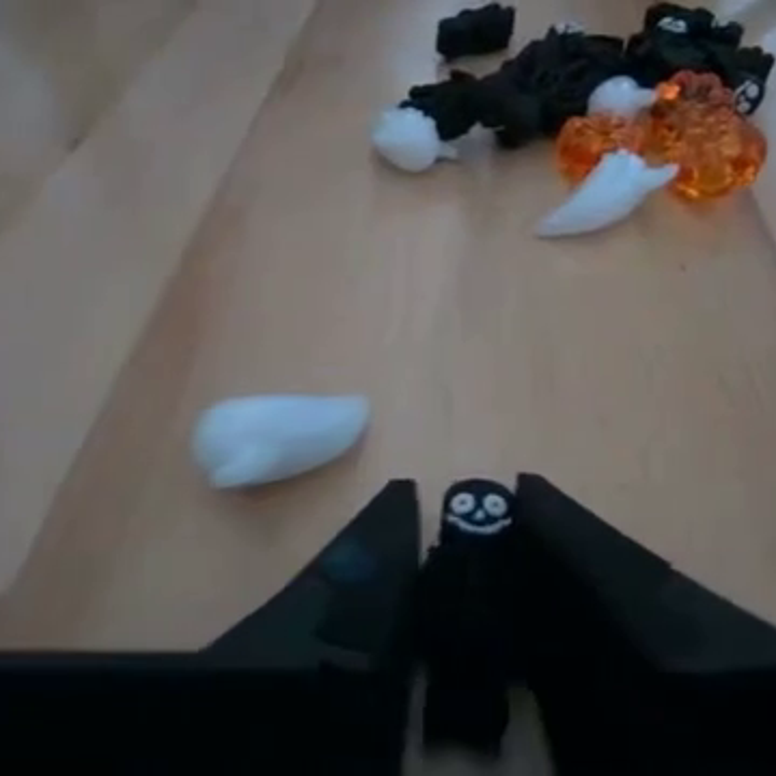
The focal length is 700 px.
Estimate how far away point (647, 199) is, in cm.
17.0
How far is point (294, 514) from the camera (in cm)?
10.9
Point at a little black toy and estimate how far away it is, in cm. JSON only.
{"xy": [477, 518], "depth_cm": 9.4}
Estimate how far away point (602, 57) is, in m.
0.196
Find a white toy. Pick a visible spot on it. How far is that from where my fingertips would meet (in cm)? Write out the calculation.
Where the fingertips would meet: at (464, 509), depth ≈ 10.9 cm
White toy: at (274, 438), depth ≈ 11.4 cm
Ahead = object depth − fingertip depth = 11.4 − 10.9 = 0.5 cm
Right of the fingertips ≈ -3.0 cm
Down from the fingertips ≈ -1.1 cm
Distance = √(ahead² + right² + down²) = √(0.5² + (-3.0)² + (-1.1)²) = 3.2 cm
